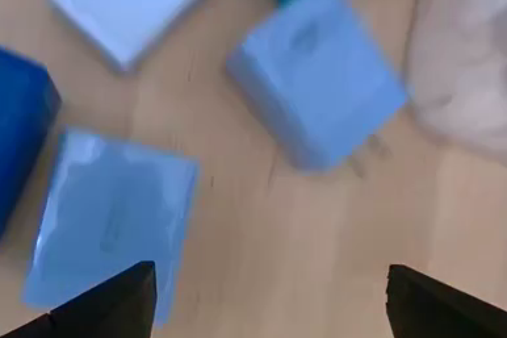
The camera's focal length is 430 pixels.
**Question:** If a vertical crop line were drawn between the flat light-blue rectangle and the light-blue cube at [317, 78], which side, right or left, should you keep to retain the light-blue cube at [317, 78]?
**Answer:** Right.

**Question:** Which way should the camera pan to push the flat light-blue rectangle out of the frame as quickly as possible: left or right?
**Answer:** Right.

